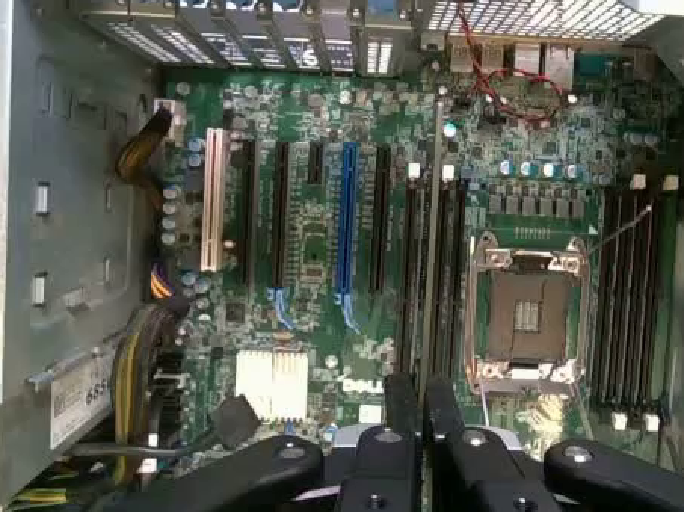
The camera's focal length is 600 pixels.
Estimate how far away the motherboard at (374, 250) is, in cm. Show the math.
Actual size: about 32.1 cm
Edges: (158, 249), (672, 253)
Apparent size = sqrt((672 - 158)^2 + (253 - 249)^2) = 514 px
Depth = focal length * actual size / apparent size = 600 * 32.1 / 514 = 37.5 cm
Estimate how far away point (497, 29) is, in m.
0.318
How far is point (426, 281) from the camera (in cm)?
36.4
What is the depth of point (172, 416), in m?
0.363
